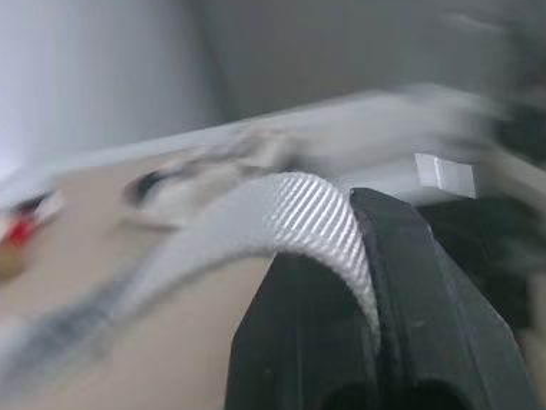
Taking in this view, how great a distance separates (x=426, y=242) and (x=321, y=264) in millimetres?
14

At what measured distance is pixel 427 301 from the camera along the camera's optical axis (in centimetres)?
6.4

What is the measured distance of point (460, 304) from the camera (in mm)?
65

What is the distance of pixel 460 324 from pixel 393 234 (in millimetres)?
15

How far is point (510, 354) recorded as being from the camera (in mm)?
63

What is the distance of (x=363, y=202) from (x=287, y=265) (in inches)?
0.67

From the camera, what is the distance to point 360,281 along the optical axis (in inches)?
2.63

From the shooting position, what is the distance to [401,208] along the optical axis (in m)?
0.079

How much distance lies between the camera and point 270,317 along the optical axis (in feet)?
0.217

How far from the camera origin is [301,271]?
0.225ft

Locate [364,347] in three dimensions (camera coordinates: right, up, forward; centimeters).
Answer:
(1.0, -1.5, 6.1)

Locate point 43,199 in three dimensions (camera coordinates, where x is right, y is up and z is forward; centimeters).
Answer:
(-28.8, 0.7, 72.5)

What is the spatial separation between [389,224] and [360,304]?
0.58 inches

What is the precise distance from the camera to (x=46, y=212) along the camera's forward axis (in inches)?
27.82

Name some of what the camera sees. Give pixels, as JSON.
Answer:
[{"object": "woven strap", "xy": [288, 217]}]
